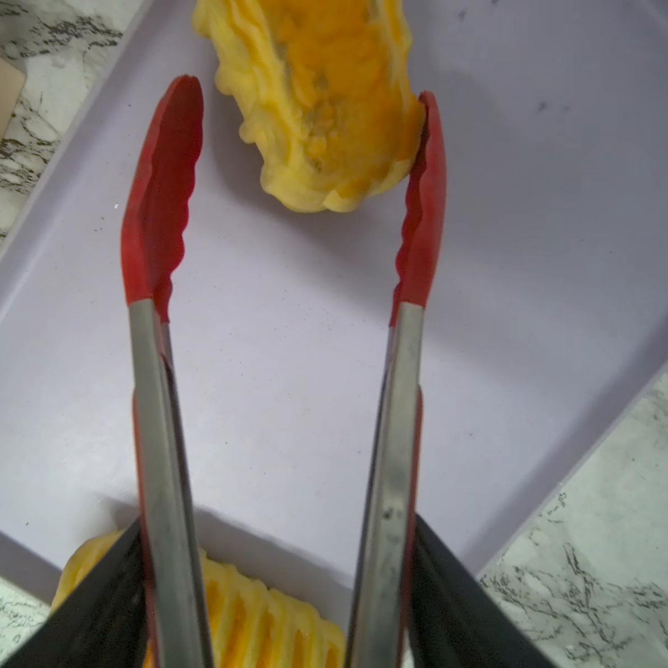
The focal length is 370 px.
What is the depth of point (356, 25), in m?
0.117
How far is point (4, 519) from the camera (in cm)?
19.3
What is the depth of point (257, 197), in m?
0.167
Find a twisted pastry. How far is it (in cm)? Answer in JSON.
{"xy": [317, 116], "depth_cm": 12.2}
